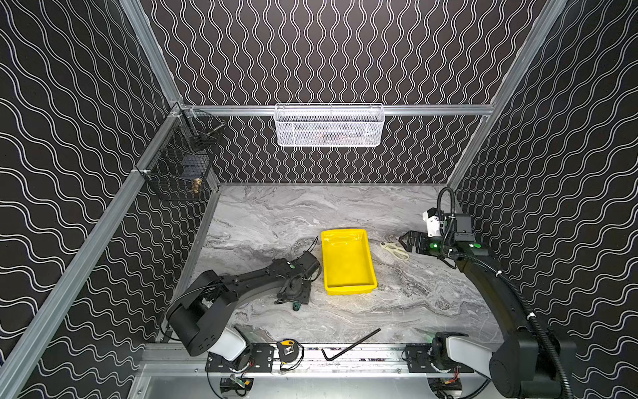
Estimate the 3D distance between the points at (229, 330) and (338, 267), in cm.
46.2
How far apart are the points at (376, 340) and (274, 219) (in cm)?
61.9
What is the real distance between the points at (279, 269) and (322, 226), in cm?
47.8
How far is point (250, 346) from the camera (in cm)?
66.1
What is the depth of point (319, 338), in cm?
80.2
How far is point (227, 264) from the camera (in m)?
0.97
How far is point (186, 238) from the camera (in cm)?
103.1
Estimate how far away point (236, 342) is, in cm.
60.5
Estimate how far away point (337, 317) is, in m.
0.84
